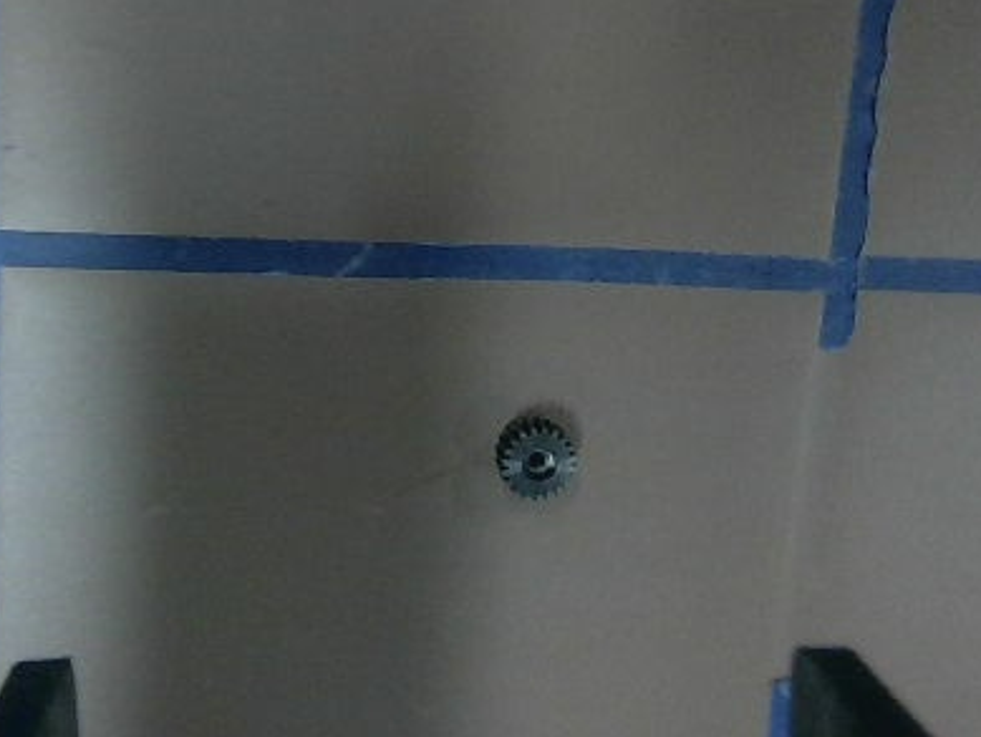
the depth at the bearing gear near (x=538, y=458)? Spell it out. thirteen inches
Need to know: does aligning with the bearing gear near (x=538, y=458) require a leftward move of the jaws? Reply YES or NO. NO
